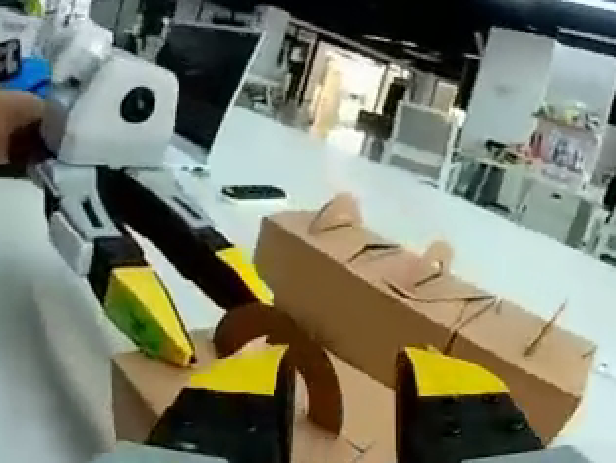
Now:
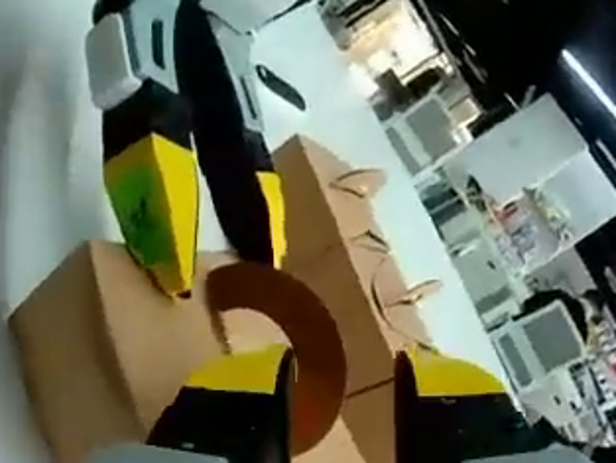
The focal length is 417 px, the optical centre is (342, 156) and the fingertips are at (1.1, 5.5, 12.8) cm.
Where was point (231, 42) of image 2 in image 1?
[153, 178]
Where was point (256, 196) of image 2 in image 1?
[229, 273]
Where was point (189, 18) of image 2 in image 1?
[110, 182]
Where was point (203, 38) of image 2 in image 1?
[129, 188]
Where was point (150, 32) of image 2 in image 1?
[82, 209]
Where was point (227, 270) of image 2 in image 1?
[219, 329]
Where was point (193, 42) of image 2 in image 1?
[121, 195]
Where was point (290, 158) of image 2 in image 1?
[267, 234]
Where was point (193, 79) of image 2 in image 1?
[133, 218]
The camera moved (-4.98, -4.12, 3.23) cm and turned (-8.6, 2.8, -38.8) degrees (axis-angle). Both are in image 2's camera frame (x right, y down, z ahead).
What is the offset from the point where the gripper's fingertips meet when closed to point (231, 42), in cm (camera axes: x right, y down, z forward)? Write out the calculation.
In image 1: (153, 178)
Lens distortion: too large to triangulate
Depth by eye ≈ 20.0 cm
Right of the camera ≈ -5.6 cm
Down from the camera ≈ -5.8 cm
Offset = (right, down, depth) - fingertips = (-5.6, -5.8, 20.0) - (1.1, 5.5, 12.8) = (-6.7, -11.3, 7.2) cm
If I closed now, would that point be between the fingertips? no
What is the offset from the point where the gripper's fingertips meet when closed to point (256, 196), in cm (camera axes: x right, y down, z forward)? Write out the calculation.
In image 1: (229, 273)
Lens distortion: small
With the camera's turn undone = (229, 273) rotated by (8.6, -2.8, 38.8) degrees = (182, 111)
Parallax in y = 111 - 196 = -85 px
Pixels from centre = 111 - 156 = -45 px
Depth = (focal length · move down - pixels from centre · move ahead) / parallax = (417 · (-4.12) - (-45) · 3.23) / (-85) = (-1718.04 - (-145.35)) / (-85) = -1572.69 / (-85) = 18.5 cm
Right of the camera = (x - centre x) · depth / focal length = (256 - 342) · 18.5 / 417 = -3.8 cm
Down from the camera = (y - centre y) · depth / focal length = (196 - 156) · 18.5 / 417 = 1.8 cm
Offset = (right, down, depth) - fingertips = (-3.8, 1.8, 18.5) - (1.1, 5.5, 12.8) = (-4.9, -3.7, 5.7) cm
If I closed now, would that point be between the fingertips? no
